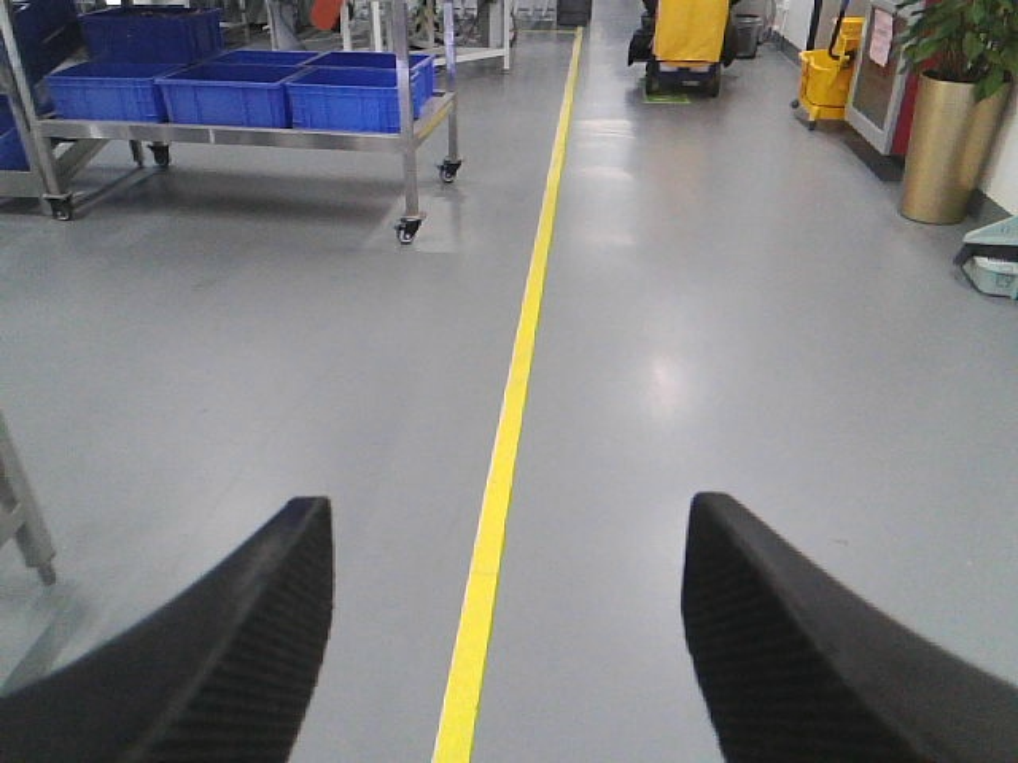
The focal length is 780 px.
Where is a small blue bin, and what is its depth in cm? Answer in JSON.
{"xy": [207, 94], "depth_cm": 287.1}
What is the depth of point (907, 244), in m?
2.986
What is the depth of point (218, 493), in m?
1.720
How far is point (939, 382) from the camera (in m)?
2.140
